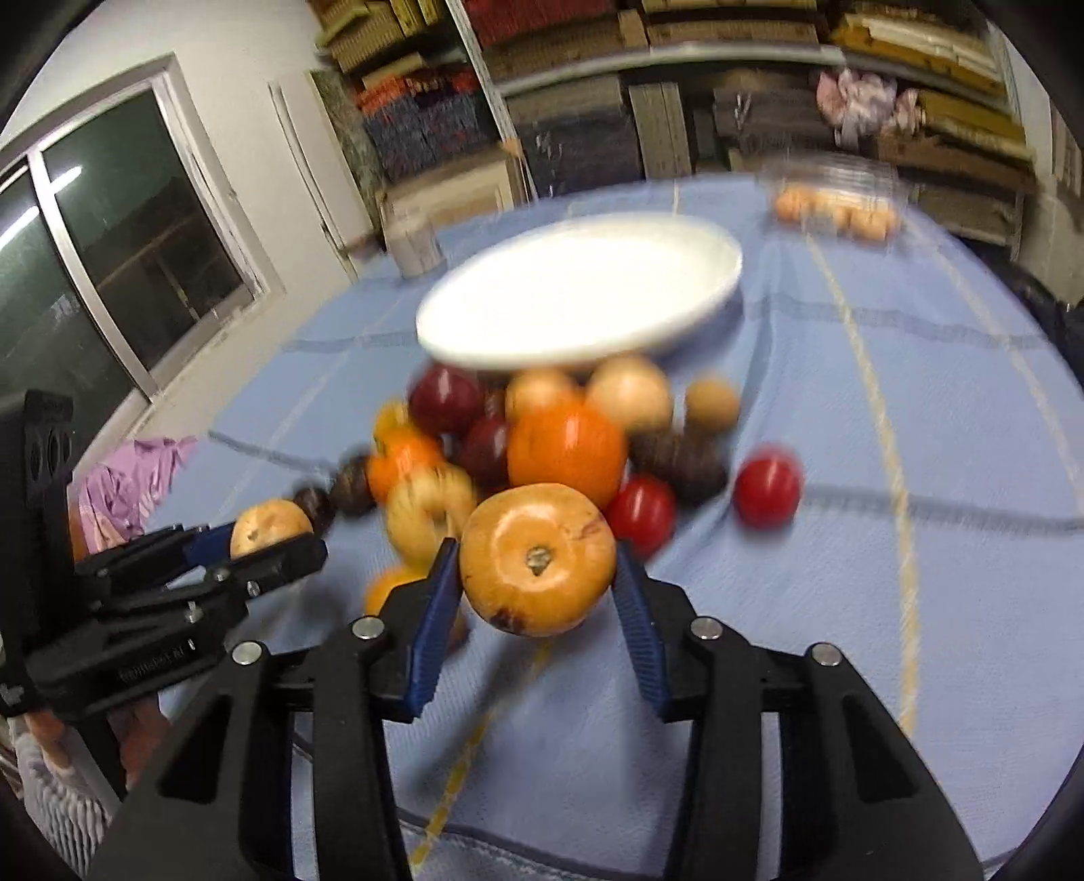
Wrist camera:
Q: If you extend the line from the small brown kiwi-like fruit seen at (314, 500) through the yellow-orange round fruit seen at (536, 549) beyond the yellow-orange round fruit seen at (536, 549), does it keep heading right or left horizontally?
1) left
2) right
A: 2
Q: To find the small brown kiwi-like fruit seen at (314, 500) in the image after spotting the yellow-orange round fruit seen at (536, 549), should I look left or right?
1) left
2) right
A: 1
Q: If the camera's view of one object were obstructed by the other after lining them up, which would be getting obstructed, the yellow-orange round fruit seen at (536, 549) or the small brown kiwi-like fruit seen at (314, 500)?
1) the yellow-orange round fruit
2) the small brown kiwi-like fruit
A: 2
